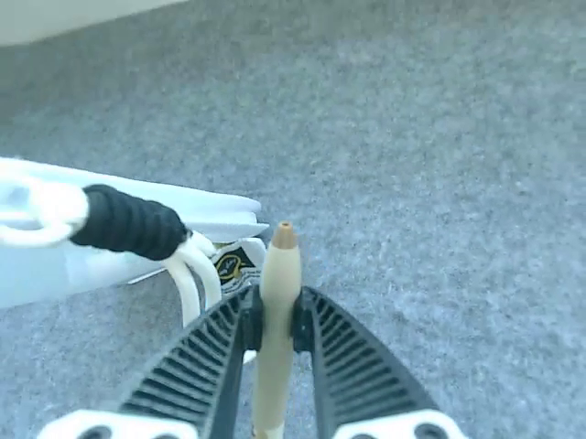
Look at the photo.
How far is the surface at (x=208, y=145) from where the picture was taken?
331 mm
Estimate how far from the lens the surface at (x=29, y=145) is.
419 mm
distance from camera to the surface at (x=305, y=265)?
257 mm
